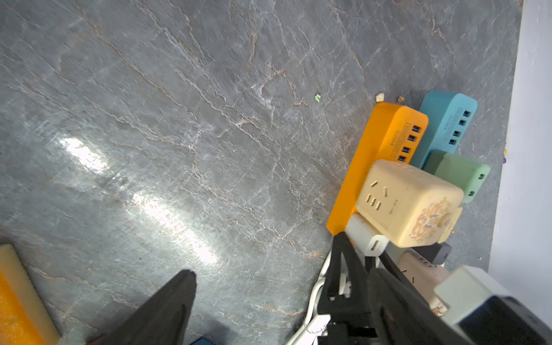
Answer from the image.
Which way should I jog the tool to line it up with the plug located at [407, 201], left or right?
A. right
B. left
Answer:
A
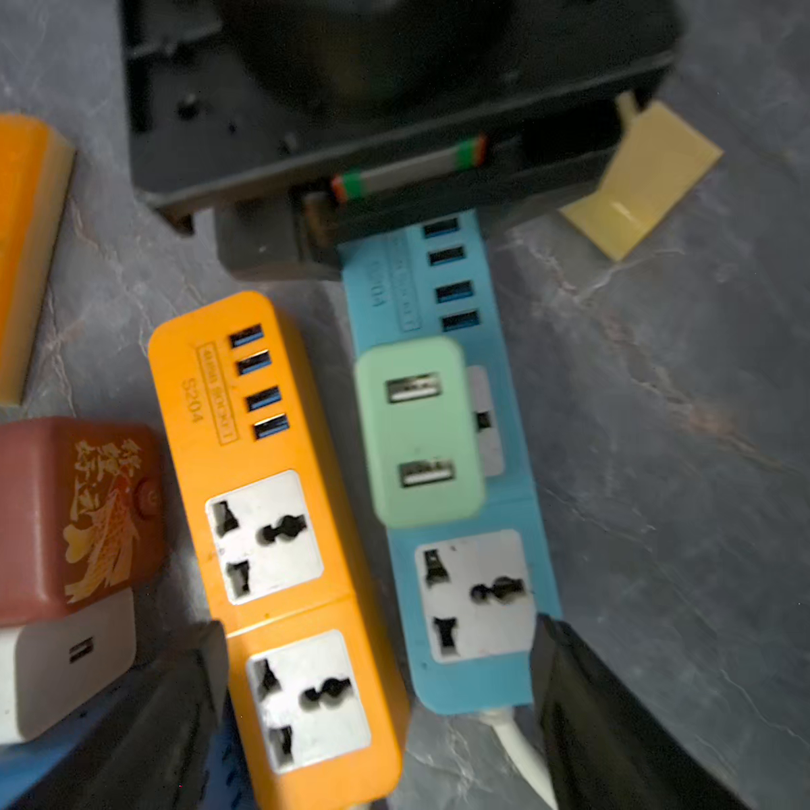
Which way should I jog the tool to line it up with the blue power strip located at [418, 282], left or right?
A. left
B. right
Answer:
B
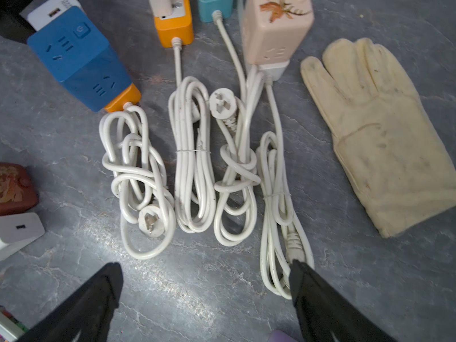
Which way should I jog the tool to line it up with the white charger located at [9, 232], left or right?
A. right
B. left
Answer:
B
